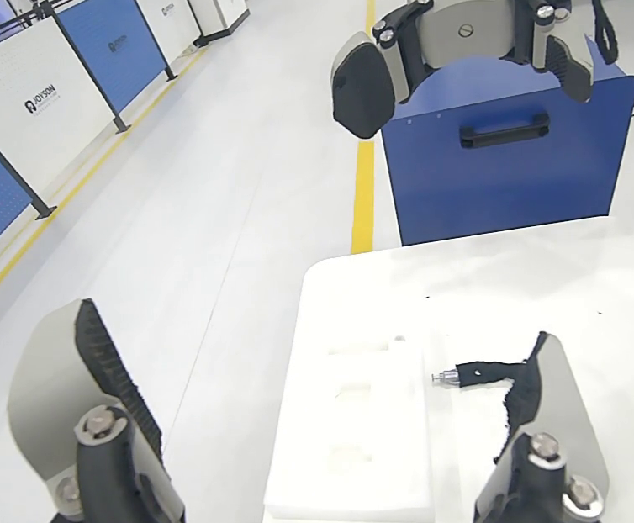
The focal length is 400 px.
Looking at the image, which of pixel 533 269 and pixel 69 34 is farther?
pixel 69 34

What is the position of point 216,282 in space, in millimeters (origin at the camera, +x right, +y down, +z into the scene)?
(-477, 99, 1928)

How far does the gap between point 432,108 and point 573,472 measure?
738mm

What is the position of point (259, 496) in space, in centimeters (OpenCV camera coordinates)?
(-16.9, 68.1, 109.3)

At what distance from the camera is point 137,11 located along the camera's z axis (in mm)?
4800

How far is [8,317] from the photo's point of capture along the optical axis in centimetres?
225.5

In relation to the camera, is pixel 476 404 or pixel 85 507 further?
pixel 476 404

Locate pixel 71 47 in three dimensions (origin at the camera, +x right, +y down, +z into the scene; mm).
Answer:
(-2206, -1926, 3802)

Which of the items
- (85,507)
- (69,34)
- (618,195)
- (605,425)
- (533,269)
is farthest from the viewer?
(69,34)

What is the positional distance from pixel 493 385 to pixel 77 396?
1.813 ft

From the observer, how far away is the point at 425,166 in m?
0.770

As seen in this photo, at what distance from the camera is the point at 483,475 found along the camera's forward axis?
1.455ft

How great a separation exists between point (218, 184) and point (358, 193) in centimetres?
104.0

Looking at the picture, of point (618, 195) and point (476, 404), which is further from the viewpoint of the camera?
point (618, 195)

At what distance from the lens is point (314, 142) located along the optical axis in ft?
9.048

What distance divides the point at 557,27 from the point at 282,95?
11.997 ft

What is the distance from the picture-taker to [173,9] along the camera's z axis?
5.538 m

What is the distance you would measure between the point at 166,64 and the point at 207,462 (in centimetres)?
528.2

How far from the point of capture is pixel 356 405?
0.531m

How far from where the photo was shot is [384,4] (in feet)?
16.084

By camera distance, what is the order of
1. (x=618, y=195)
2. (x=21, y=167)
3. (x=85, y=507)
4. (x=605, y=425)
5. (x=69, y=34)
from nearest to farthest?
(x=85, y=507) → (x=605, y=425) → (x=618, y=195) → (x=21, y=167) → (x=69, y=34)

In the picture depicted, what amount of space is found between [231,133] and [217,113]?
22.96 inches

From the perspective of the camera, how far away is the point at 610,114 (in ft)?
2.170
